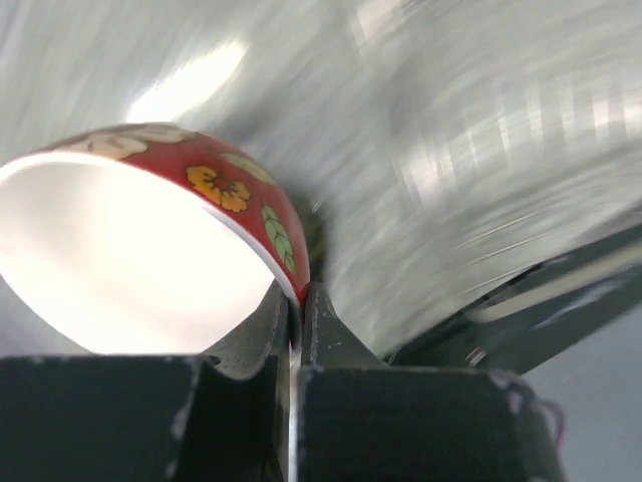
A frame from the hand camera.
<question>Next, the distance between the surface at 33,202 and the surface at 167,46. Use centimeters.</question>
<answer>20.5</answer>
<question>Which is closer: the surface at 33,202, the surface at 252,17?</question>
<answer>surface at 33,202</answer>
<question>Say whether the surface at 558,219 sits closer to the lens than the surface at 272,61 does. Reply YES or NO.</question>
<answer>NO</answer>
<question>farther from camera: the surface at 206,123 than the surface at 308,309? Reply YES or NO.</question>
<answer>YES</answer>
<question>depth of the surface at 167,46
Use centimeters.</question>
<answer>29.0</answer>
